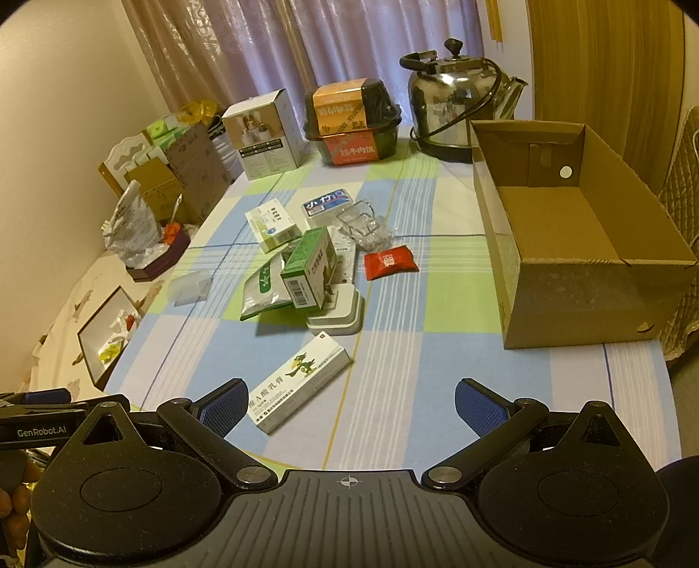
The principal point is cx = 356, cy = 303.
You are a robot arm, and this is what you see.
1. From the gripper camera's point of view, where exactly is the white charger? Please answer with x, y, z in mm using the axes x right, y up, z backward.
[-11, -14, -379]
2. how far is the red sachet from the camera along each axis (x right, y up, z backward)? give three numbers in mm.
[55, 54, -434]
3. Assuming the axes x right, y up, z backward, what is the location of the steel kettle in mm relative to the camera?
[200, 363, -516]
